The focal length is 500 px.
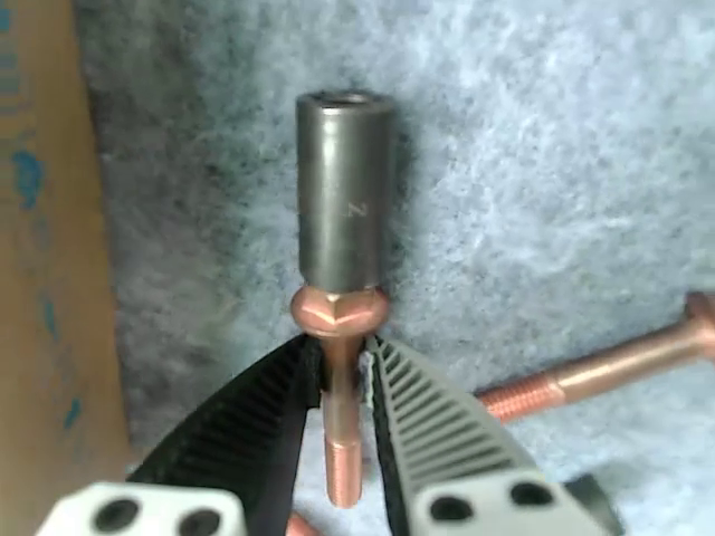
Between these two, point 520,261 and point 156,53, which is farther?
point 520,261

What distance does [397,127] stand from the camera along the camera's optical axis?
0.100m

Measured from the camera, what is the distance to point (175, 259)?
111mm

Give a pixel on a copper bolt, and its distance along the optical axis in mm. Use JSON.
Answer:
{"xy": [340, 385], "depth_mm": 118}

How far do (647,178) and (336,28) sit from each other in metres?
0.070

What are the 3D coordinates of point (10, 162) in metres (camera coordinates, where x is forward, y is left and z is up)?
(0.083, 0.057, 0.017)

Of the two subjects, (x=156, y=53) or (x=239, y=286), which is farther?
(x=239, y=286)

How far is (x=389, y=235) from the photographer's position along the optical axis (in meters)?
0.106

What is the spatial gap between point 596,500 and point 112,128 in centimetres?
16.0

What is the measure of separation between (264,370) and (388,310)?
0.030 meters

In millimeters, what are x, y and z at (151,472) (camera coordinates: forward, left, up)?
(81, 33, -33)

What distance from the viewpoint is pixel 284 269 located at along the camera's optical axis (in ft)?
0.372

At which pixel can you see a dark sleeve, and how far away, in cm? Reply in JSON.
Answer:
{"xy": [344, 191], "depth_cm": 9.2}

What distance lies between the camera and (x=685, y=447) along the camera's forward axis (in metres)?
0.147

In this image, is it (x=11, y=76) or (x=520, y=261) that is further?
(x=520, y=261)

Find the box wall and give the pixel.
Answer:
(45, 279)

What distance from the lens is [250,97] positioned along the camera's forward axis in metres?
0.095

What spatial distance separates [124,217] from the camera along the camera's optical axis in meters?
0.105

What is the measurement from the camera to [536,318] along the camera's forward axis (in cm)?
12.0

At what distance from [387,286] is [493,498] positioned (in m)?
0.051
